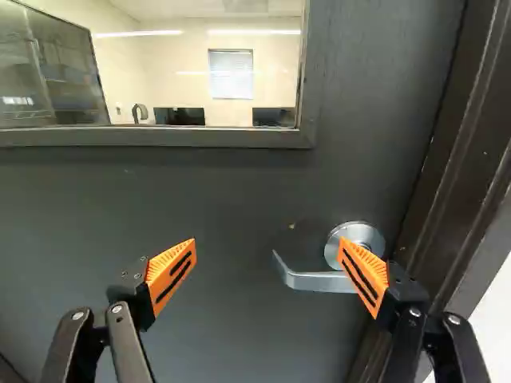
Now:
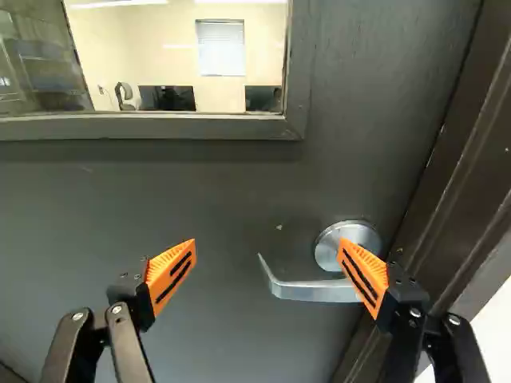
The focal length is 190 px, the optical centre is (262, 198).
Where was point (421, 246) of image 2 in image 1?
[420, 243]
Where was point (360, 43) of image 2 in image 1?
[360, 70]
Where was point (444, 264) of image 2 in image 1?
[441, 258]
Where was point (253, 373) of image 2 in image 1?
[261, 379]
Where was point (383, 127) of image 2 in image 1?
[381, 138]
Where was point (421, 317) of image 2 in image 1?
on the gripper
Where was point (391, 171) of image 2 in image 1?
[390, 176]
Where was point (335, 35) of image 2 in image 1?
[339, 64]
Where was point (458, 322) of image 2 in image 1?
on the gripper
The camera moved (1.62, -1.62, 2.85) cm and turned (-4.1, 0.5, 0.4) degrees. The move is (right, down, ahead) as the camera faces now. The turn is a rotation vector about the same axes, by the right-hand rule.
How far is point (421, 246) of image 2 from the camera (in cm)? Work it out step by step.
Same point in image 1: (420, 243)
Lens distortion: small
With the camera's turn undone = (420, 243) rotated by (4.1, -0.5, -0.4) degrees = (415, 228)
Disparity in y = 228 - 246 = -18 px
Pixels from centre = 228 - 198 = 30 px
Depth = (focal length * move down - pixels from centre * move ahead) / disparity = (190 * (-1.62) - 30 * 2.85) / (-18) = (-307.8 - 85.5) / (-18) = -393.3 / (-18) = 21.9 cm
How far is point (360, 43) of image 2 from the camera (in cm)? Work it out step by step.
Same point in image 1: (360, 70)
Lens distortion: small
With the camera's turn undone = (360, 70) rotated by (4.1, -0.5, -0.4) degrees = (362, 49)
Disparity in y = 49 - 43 = 6 px, too small to triangulate
Depth by eye ~ 16.5 cm
